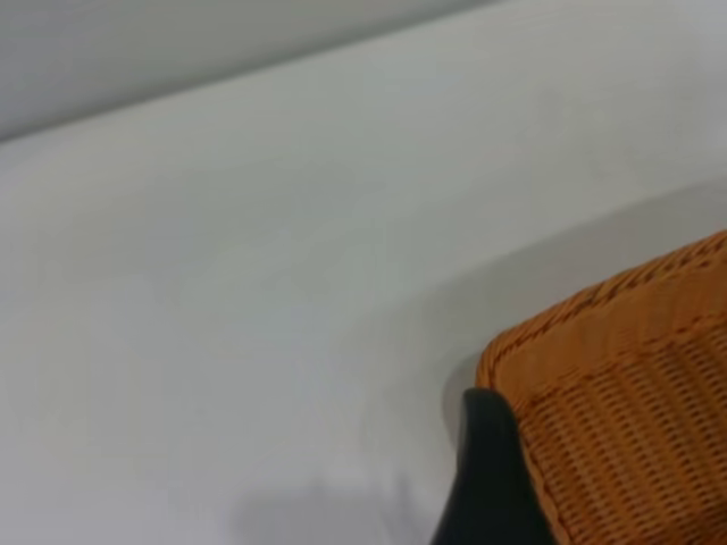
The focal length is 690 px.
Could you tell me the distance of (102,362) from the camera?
0.501m

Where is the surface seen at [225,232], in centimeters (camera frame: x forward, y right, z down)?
(54.0, -11.3, -3.8)

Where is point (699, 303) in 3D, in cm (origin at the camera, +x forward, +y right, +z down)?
(48.2, 22.5, 1.6)

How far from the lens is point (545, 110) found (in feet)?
1.931

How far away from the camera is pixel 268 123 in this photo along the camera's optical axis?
57.7cm

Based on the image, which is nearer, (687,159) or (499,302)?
(499,302)

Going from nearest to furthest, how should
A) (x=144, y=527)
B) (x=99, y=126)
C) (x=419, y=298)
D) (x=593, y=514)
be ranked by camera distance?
1. (x=593, y=514)
2. (x=144, y=527)
3. (x=419, y=298)
4. (x=99, y=126)

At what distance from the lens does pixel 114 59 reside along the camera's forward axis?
21.98 inches

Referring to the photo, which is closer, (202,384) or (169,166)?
(202,384)

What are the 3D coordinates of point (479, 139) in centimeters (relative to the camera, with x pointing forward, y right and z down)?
(57.7, 9.0, -11.8)

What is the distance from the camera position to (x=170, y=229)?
540 millimetres

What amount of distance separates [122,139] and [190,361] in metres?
0.198

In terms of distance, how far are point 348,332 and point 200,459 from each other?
13.5 cm

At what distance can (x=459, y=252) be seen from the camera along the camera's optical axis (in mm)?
540

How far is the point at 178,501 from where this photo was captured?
470 millimetres

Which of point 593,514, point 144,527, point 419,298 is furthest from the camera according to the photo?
point 419,298

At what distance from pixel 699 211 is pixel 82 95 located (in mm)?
509

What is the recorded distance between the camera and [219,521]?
46.6 cm

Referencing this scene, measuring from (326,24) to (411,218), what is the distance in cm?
19.9

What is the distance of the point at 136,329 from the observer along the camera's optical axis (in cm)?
51.0

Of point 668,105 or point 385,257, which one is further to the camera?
point 668,105

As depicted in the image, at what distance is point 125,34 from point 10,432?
30.5 cm

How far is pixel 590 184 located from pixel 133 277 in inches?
14.38
